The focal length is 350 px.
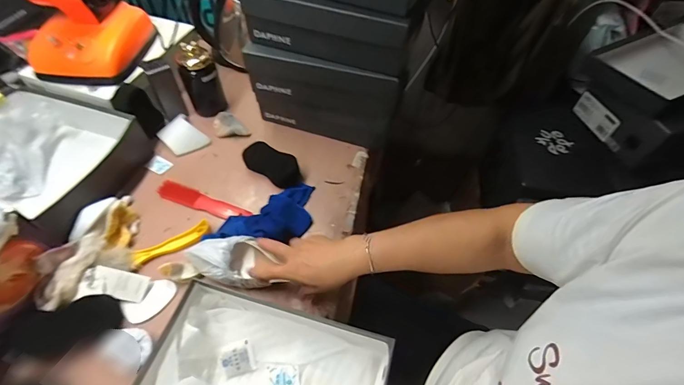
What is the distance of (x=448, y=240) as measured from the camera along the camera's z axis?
438mm

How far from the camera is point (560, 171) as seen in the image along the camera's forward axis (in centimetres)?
78.6

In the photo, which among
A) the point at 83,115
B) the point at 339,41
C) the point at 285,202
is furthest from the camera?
the point at 83,115

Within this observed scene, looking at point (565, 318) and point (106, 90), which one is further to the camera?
point (106, 90)

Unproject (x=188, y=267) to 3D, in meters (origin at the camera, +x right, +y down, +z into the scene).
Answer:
(-0.250, 0.123, 0.574)

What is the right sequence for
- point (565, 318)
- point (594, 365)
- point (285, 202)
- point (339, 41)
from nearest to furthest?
point (594, 365) < point (565, 318) < point (339, 41) < point (285, 202)

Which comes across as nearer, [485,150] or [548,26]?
[548,26]

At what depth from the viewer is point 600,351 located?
0.790 ft

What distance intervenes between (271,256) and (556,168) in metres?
0.661

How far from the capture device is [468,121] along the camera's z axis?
40.07 inches

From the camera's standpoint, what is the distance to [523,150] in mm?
805

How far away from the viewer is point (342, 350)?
1.662ft

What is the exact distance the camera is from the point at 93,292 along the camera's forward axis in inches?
21.47

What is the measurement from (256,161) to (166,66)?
0.868 feet

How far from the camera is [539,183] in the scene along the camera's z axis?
2.474 ft

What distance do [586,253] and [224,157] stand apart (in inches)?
25.90

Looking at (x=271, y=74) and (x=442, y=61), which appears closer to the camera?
(x=271, y=74)

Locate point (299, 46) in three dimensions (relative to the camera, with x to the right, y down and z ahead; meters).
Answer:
(-0.078, -0.265, 0.636)

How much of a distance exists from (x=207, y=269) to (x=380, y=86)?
430 millimetres

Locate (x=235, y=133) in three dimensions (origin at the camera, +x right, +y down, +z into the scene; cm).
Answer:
(-23.3, -13.0, 77.3)

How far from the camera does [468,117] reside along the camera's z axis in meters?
1.008

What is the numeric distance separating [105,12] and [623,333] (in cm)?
92.0

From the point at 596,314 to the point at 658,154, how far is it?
566mm
